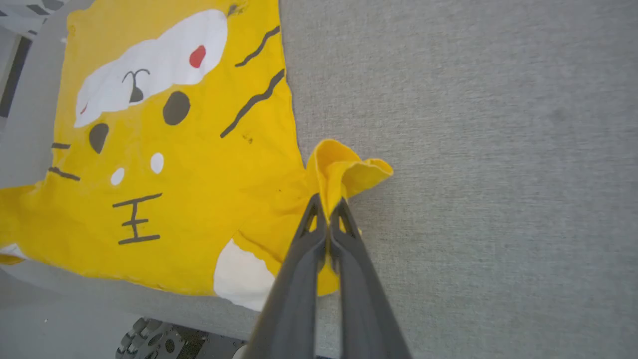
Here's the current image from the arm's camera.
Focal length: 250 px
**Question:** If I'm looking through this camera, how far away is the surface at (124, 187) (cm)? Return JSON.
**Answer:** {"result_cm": 22.6}

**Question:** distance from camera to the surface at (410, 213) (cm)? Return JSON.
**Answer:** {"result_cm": 14.6}

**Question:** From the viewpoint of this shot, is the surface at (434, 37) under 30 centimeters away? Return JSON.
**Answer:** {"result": true}

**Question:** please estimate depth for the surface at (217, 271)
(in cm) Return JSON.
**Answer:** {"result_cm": 17.8}

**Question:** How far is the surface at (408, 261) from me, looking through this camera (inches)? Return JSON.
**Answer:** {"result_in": 5.7}

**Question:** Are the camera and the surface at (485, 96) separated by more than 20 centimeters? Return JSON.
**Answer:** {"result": false}

